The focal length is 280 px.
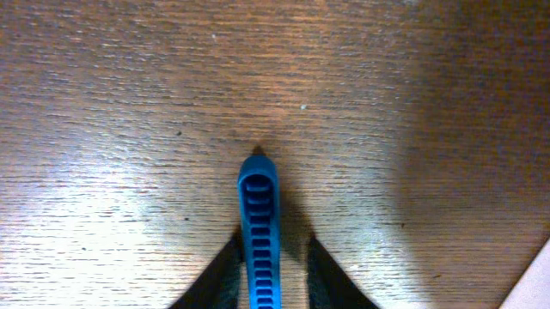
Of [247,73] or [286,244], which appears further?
[286,244]

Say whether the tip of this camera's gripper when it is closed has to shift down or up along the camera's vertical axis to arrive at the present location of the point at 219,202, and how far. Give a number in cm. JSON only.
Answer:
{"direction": "up", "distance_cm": 1.9}

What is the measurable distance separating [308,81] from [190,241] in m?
0.07

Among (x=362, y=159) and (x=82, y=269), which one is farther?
(x=82, y=269)

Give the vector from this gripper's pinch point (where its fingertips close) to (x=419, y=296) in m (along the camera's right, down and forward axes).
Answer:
(0.057, 0.021, 0.012)

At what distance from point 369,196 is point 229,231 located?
4.6cm

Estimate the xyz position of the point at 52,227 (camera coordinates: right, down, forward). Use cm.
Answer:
(-7.5, 2.4, 9.2)

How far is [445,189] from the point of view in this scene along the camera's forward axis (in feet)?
0.28

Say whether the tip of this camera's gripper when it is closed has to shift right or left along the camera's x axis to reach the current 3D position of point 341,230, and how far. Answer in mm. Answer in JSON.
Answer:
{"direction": "right", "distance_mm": 23}

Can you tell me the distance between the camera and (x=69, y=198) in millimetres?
87

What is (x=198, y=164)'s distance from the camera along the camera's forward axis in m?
0.08

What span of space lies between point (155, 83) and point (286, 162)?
0.04 m

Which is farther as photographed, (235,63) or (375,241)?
(375,241)

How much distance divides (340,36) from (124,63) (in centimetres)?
5.4

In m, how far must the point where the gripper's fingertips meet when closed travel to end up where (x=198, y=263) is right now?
0.03

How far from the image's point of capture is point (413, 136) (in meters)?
0.08

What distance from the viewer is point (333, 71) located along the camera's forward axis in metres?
0.07

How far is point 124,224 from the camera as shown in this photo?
0.301 feet

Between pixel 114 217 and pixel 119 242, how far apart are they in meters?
0.01

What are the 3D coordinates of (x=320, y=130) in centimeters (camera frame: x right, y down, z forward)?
(1.2, -0.7, 7.7)

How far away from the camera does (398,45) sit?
0.07 meters

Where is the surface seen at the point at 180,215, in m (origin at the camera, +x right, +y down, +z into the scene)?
(-0.031, 0.019, 0.090)

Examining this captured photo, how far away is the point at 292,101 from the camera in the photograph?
0.242ft

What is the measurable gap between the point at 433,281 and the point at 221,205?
84 mm

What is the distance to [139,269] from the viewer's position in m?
0.10
